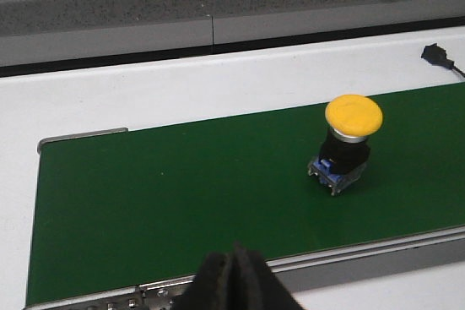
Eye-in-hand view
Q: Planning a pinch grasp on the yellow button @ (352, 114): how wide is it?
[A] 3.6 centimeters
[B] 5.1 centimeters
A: [A] 3.6 centimeters
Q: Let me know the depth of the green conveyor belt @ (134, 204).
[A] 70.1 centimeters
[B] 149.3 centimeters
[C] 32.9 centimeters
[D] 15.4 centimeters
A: [C] 32.9 centimeters
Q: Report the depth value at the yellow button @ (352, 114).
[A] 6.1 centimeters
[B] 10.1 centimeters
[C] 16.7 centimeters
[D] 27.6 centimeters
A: [D] 27.6 centimeters
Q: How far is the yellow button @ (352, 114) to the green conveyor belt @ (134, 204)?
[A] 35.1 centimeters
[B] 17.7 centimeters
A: [B] 17.7 centimeters
